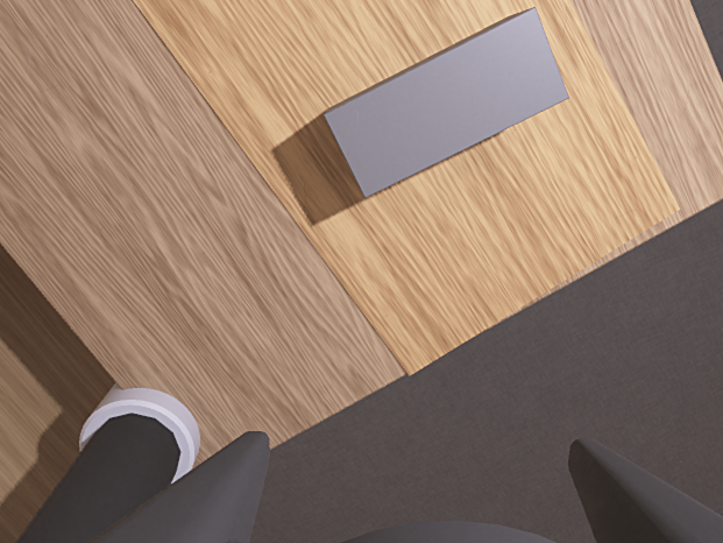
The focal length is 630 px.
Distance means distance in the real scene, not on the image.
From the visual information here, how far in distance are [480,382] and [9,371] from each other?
81.9 cm

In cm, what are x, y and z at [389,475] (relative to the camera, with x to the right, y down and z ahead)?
(5.8, 41.7, 128.5)

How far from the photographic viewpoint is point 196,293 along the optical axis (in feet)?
1.590

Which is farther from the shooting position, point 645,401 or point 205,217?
point 645,401

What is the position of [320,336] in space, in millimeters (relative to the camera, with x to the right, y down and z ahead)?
(-32, 51, 496)

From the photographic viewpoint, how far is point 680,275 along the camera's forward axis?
3.797 ft

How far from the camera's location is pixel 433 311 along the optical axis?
48.8 centimetres

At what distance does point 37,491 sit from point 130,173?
36.7 cm

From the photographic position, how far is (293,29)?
42.6 cm

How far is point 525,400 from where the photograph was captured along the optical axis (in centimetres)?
123.4

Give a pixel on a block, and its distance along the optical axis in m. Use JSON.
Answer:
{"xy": [447, 101], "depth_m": 0.373}

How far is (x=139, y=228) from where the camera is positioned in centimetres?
46.9

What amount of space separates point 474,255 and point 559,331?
2.568ft

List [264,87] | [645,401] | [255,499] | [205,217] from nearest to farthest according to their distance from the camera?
[255,499]
[264,87]
[205,217]
[645,401]

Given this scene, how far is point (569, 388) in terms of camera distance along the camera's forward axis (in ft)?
4.026

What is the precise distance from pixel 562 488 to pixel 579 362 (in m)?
0.288

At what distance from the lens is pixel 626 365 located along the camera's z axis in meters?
1.212

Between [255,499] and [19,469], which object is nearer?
[255,499]
